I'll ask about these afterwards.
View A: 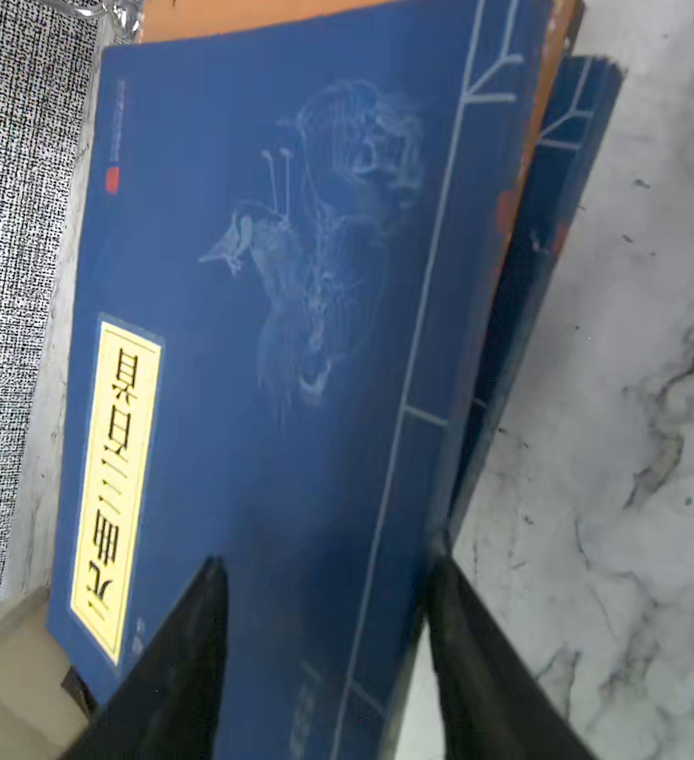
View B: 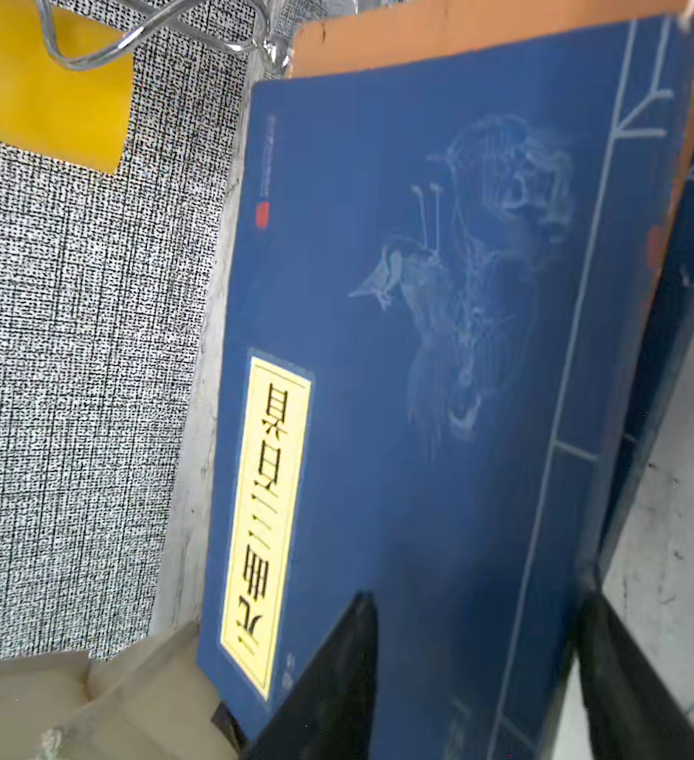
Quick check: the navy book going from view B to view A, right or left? Left.
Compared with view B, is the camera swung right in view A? Yes.
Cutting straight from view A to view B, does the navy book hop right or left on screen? Right.
